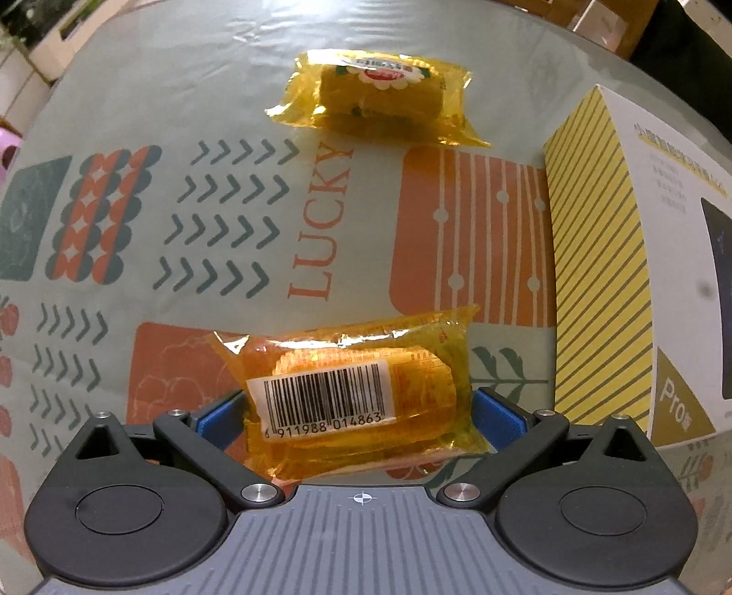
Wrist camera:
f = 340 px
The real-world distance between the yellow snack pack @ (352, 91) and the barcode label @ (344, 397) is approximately 14.8 centimeters.
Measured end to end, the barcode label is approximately 5.0 centimeters.
